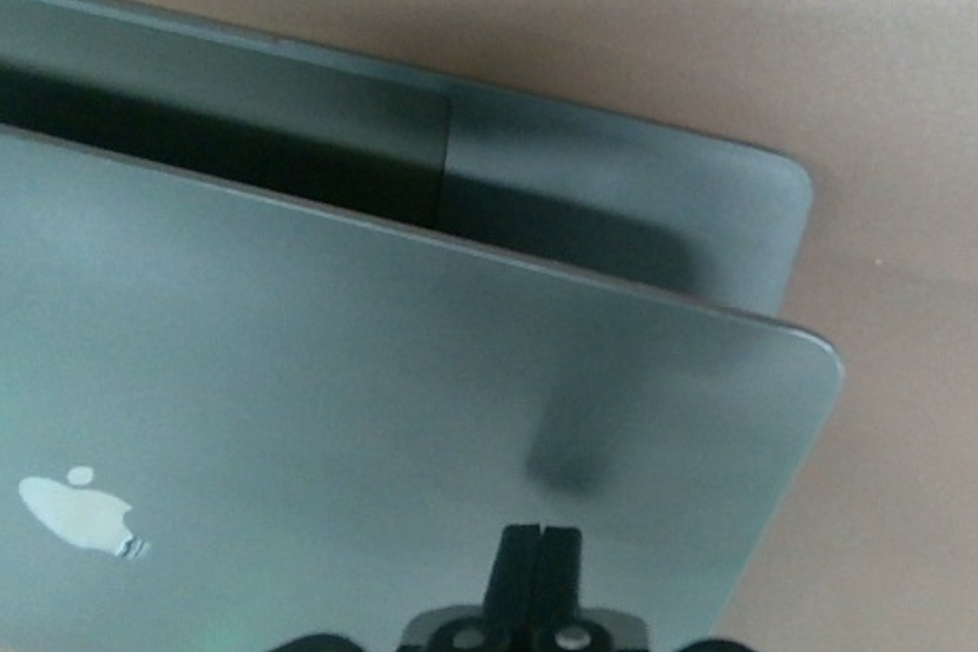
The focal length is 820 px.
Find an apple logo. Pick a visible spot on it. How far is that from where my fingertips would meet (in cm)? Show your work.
Where the fingertips would meet: at (546, 578), depth ≈ 16.4 cm
Apple logo: at (79, 515), depth ≈ 18.0 cm
Forward = object depth - fingertip depth = 18.0 - 16.4 = 1.6 cm
Right of the fingertips ≈ -10.5 cm
Down from the fingertips ≈ -0.8 cm
Total distance = √(forward² + right² + down²) = √(1.6² + (-10.5)² + (-0.8)²) = 10.7 cm
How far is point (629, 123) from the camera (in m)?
0.180
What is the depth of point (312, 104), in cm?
18.6
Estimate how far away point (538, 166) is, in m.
0.185
